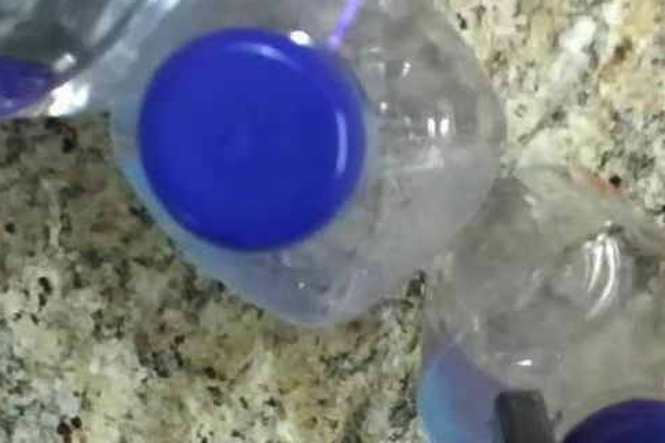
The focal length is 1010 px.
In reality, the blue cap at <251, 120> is 3.0 cm wide.
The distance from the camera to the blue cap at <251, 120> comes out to 13.3 cm.
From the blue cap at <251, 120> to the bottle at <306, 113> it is 0.7 cm.
